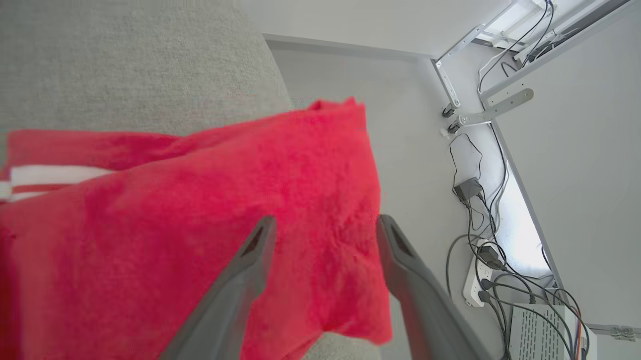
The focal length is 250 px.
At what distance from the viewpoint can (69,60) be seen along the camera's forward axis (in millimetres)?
182

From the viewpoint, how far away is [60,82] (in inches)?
6.83

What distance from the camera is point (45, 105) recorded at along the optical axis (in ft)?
0.541

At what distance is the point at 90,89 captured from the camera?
0.174 metres

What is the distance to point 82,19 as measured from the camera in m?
0.203

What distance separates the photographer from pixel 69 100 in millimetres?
170
